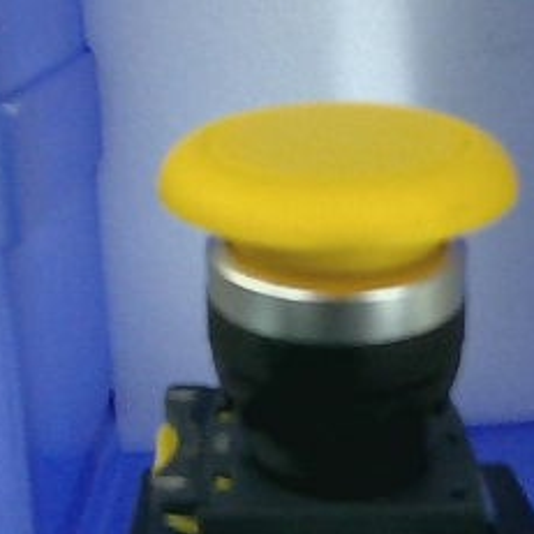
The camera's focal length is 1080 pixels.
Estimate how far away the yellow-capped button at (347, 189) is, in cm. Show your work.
Real size ≈ 4.2 cm
Edge pixels: (163, 194), (516, 186)
Size in the image = √((516 - 163)² + (194 - 186)²) = 353 px
Depth = focal length · real size / size in the image = 1080 · 4.2 / 353 = 12.8 cm
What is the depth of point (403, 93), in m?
0.320
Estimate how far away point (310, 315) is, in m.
0.117
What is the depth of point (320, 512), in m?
0.123
